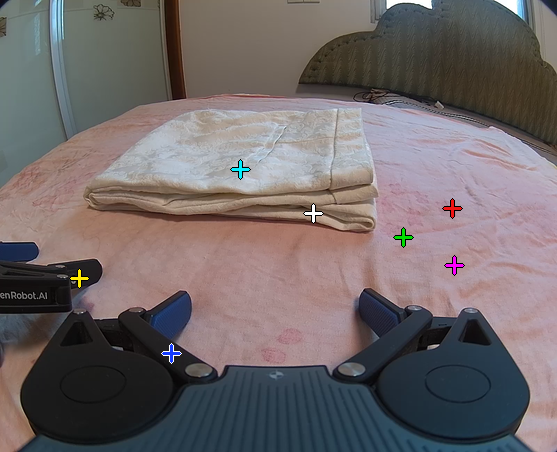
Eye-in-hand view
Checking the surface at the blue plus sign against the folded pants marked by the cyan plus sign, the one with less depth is the surface at the blue plus sign.
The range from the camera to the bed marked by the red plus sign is 23 centimeters.
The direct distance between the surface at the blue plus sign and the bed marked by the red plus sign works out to 27 centimeters.
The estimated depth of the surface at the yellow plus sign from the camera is 12 centimeters.
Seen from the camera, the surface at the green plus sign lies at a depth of 19 centimeters.
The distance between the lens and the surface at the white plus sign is 20 centimeters.
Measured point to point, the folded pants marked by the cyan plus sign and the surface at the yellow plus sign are 15 centimeters apart.
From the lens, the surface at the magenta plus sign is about 16 centimeters away.
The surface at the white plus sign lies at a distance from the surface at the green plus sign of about 8 centimeters.
